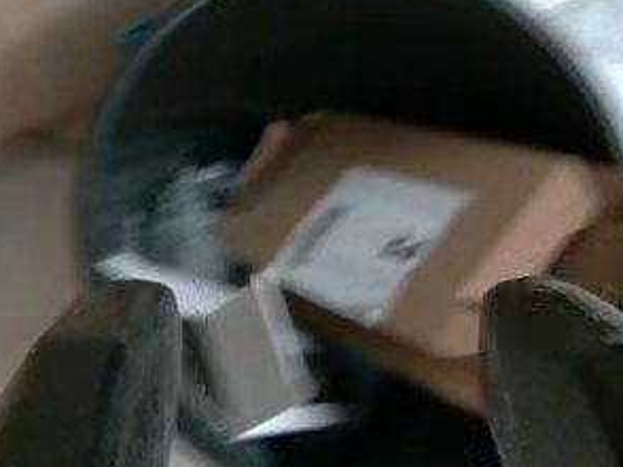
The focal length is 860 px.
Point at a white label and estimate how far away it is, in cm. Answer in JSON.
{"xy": [357, 247], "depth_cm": 50.5}
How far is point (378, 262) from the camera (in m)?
0.490
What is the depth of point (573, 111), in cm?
46.7
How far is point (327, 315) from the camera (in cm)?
51.2
